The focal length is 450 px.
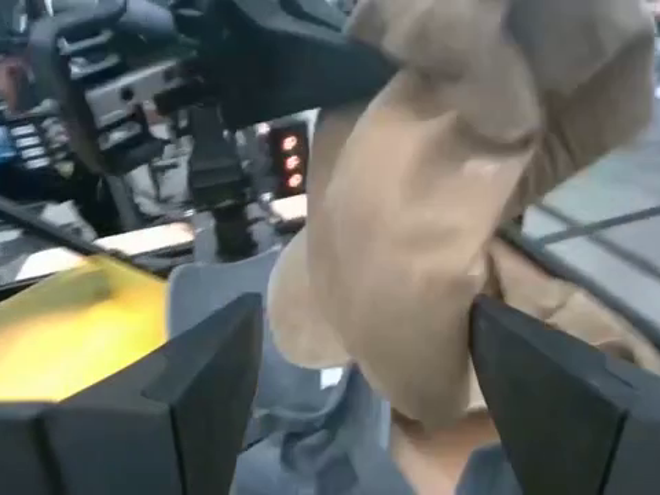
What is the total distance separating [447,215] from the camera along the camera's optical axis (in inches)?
4.65

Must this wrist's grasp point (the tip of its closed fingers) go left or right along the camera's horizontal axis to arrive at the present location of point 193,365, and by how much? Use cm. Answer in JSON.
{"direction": "left", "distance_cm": 3.0}

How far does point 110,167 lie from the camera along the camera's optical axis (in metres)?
0.175

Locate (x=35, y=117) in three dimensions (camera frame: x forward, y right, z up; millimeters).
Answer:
(1703, -1145, 505)

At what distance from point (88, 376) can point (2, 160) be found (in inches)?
63.39

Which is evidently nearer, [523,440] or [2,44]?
[523,440]

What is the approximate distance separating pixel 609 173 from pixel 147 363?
3.544m

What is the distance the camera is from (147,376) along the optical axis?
0.214 ft

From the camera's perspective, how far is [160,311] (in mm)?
516

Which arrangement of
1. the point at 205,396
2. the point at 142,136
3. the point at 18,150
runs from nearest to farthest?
the point at 205,396 → the point at 142,136 → the point at 18,150

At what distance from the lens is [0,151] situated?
1656 mm

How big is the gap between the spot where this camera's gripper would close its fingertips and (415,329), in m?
0.016

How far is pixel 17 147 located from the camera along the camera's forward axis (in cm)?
168.5

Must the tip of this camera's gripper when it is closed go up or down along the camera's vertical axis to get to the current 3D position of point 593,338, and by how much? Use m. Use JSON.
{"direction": "down", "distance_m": 0.067}

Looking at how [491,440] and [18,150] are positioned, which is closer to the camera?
[491,440]

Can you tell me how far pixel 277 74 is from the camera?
19.7 centimetres

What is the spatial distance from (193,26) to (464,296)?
16.0cm

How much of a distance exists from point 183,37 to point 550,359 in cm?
18.4

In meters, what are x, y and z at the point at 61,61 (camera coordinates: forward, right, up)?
(0.155, -0.095, 0.066)

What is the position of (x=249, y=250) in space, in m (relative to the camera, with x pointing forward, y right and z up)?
(0.642, -0.115, -0.005)

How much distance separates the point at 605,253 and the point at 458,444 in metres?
2.282

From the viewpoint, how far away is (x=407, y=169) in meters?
0.122

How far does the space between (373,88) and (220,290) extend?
37.4 cm

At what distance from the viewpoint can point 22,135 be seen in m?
1.689

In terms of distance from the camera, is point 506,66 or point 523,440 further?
point 506,66

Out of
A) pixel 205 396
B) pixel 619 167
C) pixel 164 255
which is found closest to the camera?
pixel 205 396

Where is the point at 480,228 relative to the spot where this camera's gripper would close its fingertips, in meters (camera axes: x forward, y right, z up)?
(0.006, 0.030, 0.023)
